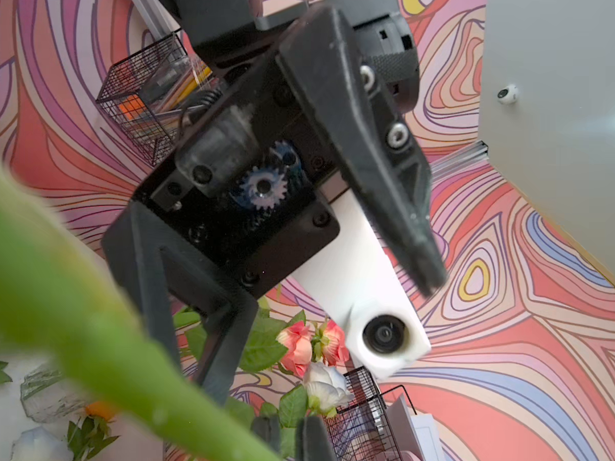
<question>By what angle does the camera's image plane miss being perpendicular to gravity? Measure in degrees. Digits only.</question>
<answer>87</answer>
